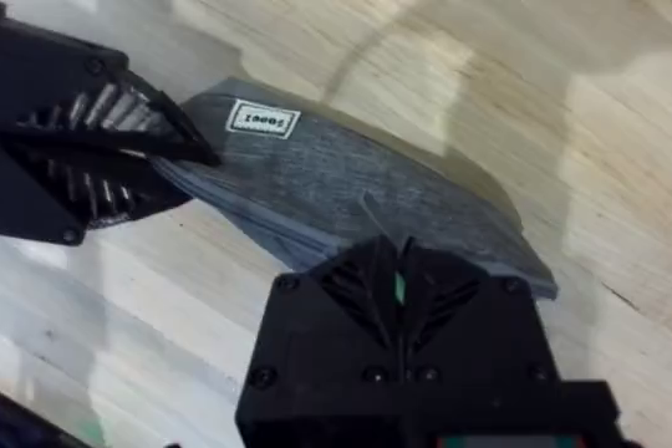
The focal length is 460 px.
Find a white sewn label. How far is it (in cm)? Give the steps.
Location: (255, 118)
Endpoints: (231, 114), (294, 127)
Apparent size = sqrt((294 - 231)**2 + (127 - 114)**2) = 64 px
Physical size ~ 3.6 cm
Depth = focal length * physical size / apparent size = 460 * 3.6 / 64 = 25.9 cm
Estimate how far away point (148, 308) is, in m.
0.347
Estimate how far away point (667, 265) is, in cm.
28.2
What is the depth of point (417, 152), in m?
0.283
